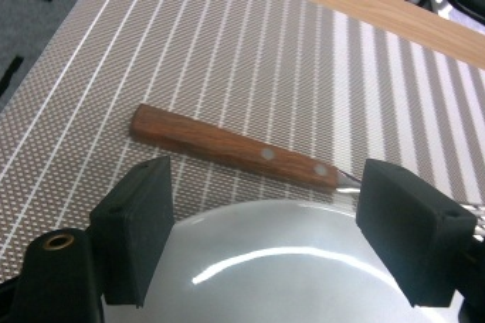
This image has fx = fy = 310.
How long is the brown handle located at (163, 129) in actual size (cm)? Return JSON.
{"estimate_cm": 9.9}
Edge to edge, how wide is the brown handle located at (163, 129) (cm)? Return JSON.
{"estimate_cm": 1.4}
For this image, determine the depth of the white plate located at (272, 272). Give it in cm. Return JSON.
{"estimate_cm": 10.8}
